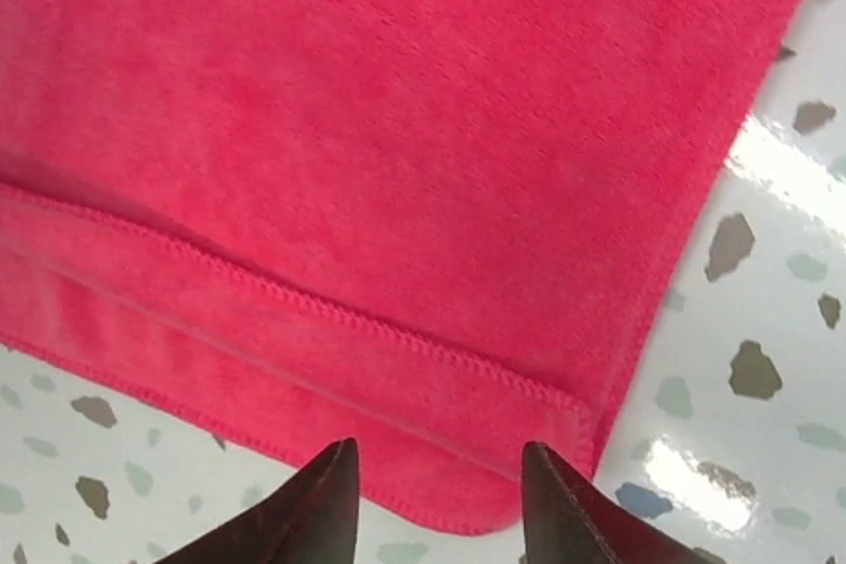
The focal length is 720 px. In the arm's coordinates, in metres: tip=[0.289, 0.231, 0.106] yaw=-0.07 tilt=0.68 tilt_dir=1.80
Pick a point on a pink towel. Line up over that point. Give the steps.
Pink towel: at (310, 185)
Spot straight below the gripper: (503, 367)
Error right in the image ≈ -0.065 m
Error up in the image ≈ 0.057 m
Image right, in the arm's axes = (cos(yaw), sin(yaw)) = (cos(-0.07), sin(-0.07)) = (0.998, -0.070)
Image up, in the arm's axes = (-sin(yaw), cos(yaw)) = (0.070, 0.998)
Move = error right × image right + error up × image up = -0.065 × (0.998, -0.070) + 0.057 × (0.070, 0.998) = (-0.061, 0.061) m
New position = tip + move = (0.289, 0.231) + (-0.061, 0.061) = (0.228, 0.292) m
Length of the move = √((-0.061)² + 0.061²) = 0.086 m
Lined up already (within 0.02 m)? 0.086 ≥ 0.02, so no
